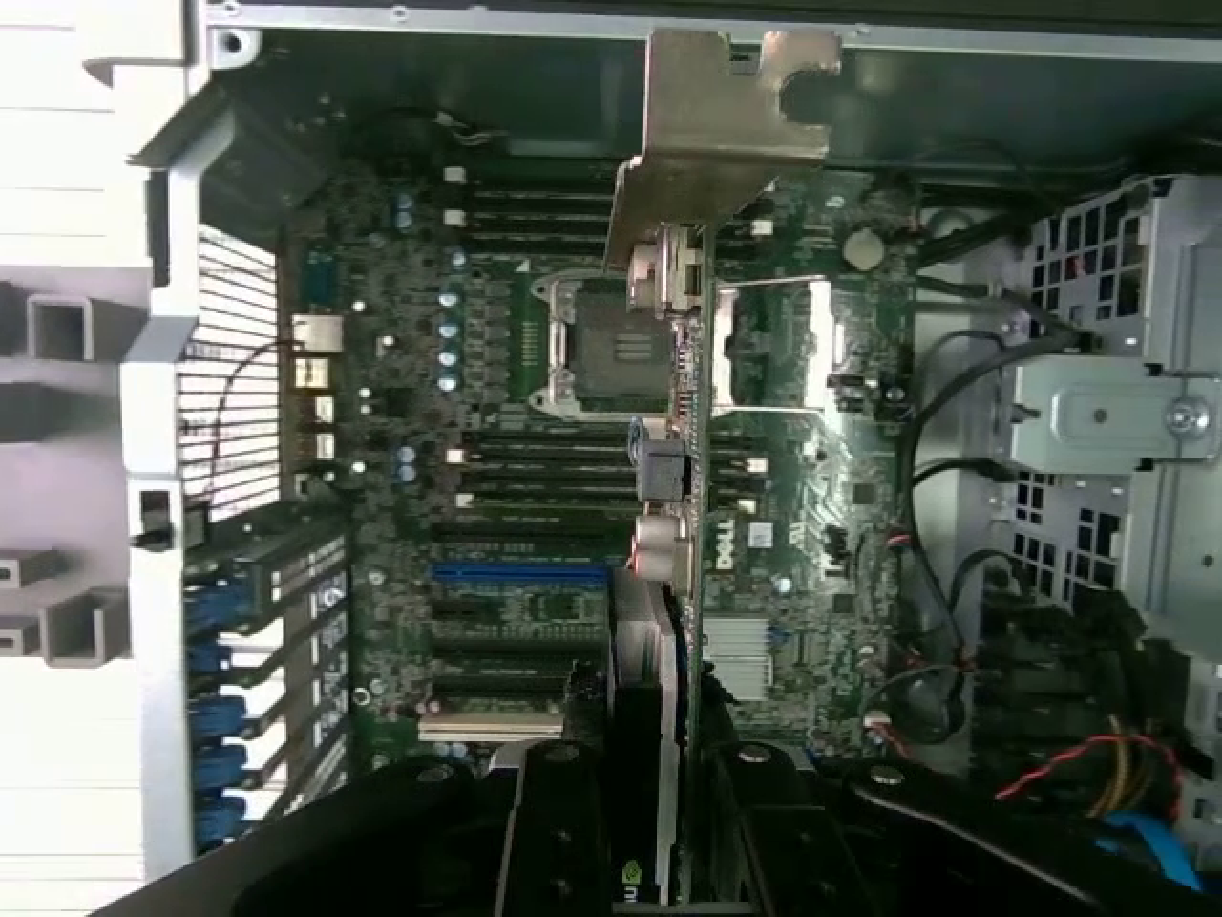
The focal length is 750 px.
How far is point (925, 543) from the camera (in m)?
0.401
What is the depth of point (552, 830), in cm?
8.6
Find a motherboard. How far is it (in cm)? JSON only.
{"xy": [485, 390], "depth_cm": 37.7}
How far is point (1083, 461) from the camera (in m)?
0.307
